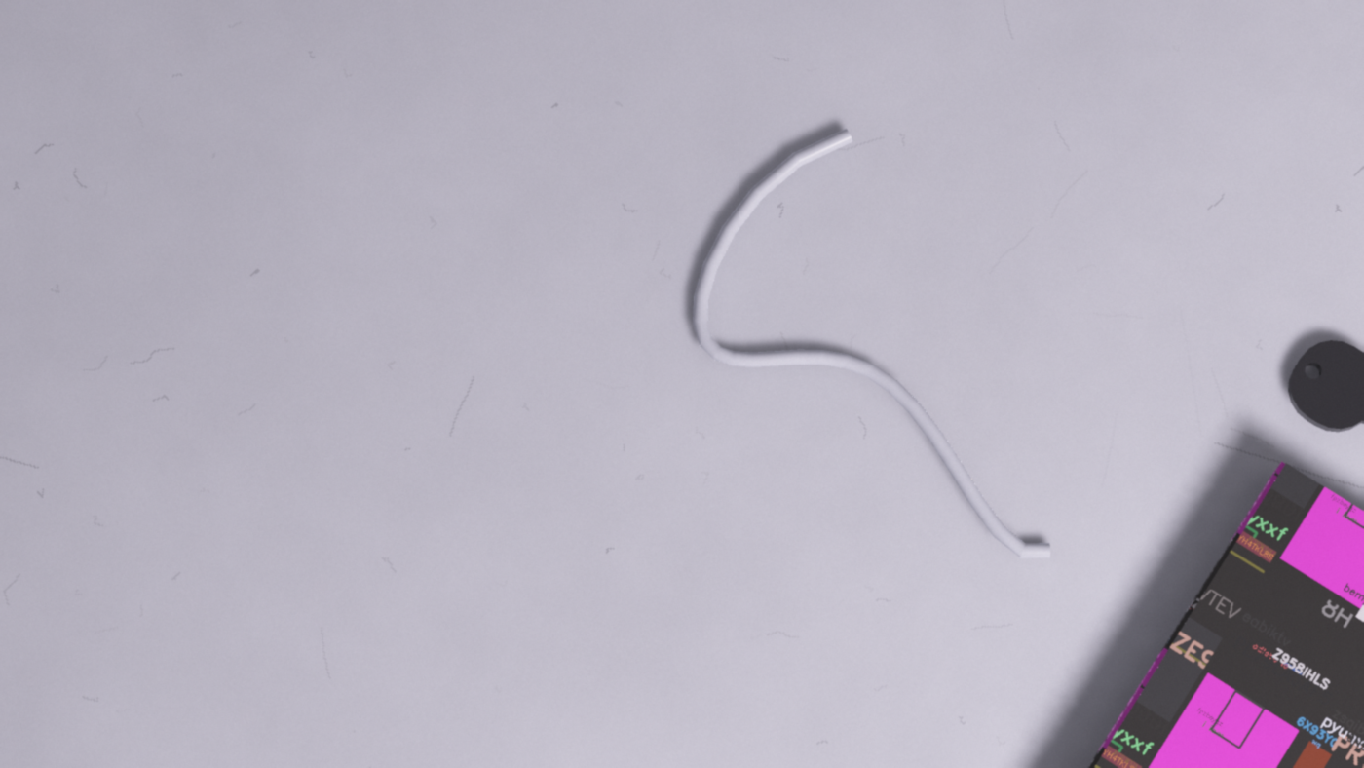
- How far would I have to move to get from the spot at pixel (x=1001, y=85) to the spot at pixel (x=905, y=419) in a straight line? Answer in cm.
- roughly 8.6cm
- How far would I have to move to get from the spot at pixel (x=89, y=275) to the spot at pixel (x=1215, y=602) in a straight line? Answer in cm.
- roughly 28.0cm
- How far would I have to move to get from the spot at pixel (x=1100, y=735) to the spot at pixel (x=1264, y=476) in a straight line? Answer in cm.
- roughly 7.3cm
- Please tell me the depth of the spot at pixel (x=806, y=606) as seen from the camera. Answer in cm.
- roughly 84.4cm
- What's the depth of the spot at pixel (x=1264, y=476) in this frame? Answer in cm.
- roughly 84.9cm
